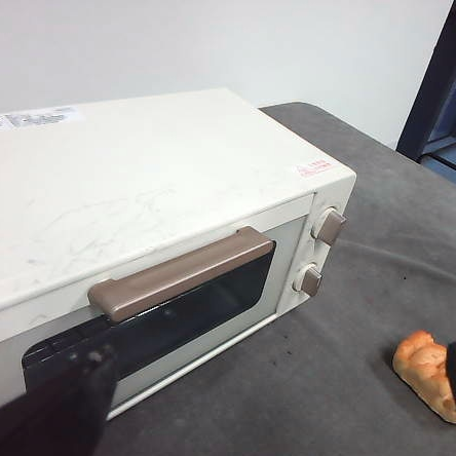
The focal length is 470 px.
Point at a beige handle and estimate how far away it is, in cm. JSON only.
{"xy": [125, 297], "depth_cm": 28.0}
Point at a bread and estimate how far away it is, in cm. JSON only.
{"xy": [420, 358], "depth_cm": 51.8}
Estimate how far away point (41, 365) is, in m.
0.294
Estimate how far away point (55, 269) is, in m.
0.269
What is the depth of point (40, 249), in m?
0.278
